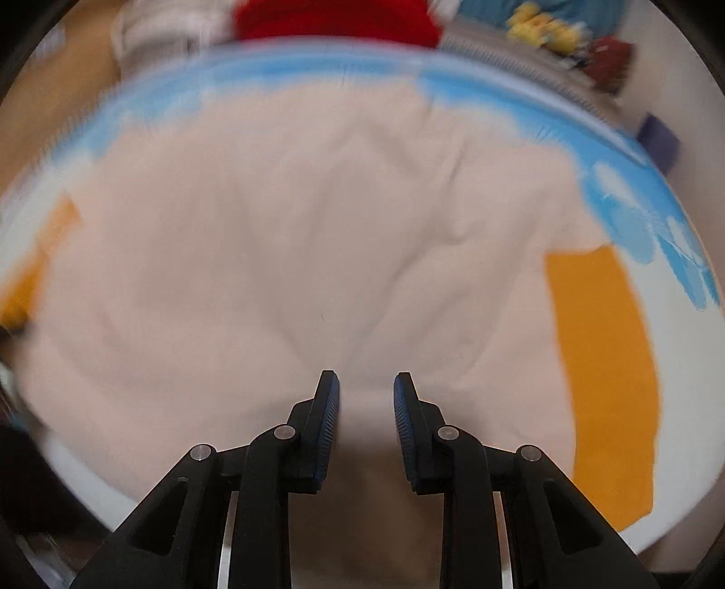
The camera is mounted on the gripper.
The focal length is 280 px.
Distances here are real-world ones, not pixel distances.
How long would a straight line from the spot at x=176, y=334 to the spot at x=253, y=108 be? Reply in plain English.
~18.3 centimetres
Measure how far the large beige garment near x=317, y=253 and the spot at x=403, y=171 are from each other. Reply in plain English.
7.4 centimetres or so.
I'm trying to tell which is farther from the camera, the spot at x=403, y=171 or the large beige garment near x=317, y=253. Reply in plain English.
The spot at x=403, y=171 lies farther out.
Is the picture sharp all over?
No, the gripper is fairly sharp but most of the scene behind it is blurry.
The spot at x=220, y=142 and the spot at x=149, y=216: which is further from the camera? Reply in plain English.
Farther: the spot at x=220, y=142
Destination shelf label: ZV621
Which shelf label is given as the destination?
The destination shelf label is ZV621.
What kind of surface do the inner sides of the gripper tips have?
Fine ridges.
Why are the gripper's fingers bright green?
They aren't green; they're black.
